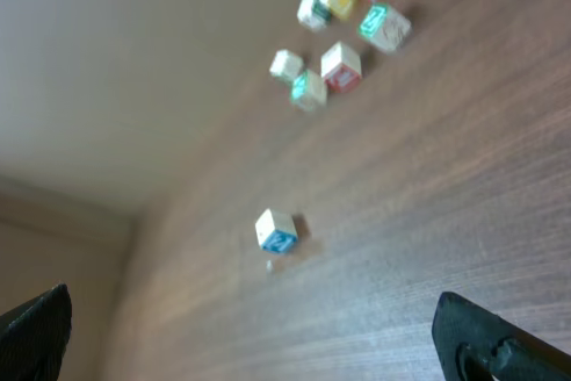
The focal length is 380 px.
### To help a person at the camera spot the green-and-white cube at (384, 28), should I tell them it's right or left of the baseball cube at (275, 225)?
Right.

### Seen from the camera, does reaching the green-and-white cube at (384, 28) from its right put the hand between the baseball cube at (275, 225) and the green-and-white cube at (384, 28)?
No.

